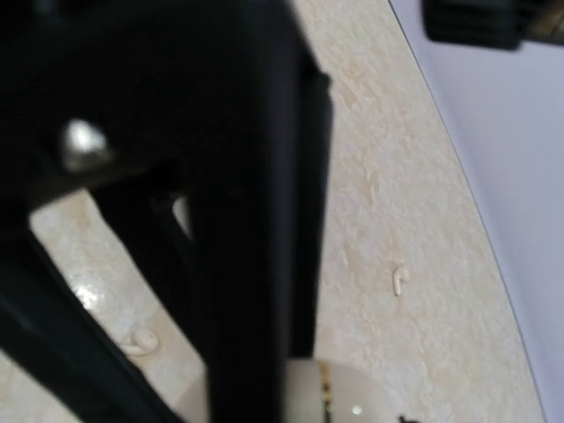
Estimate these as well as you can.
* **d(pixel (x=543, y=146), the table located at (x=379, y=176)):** 25.8 cm
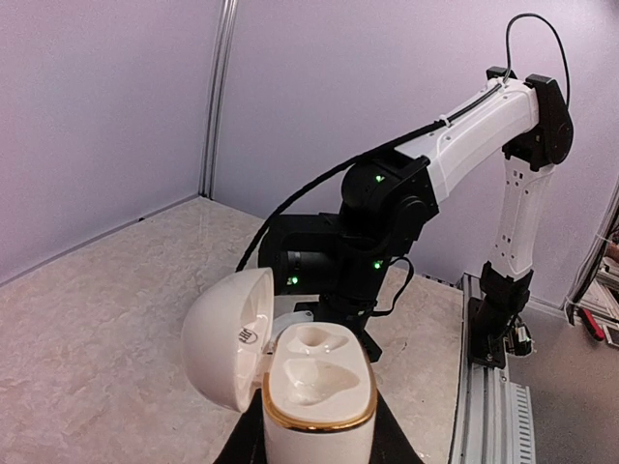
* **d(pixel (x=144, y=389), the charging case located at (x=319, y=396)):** 38.2 cm
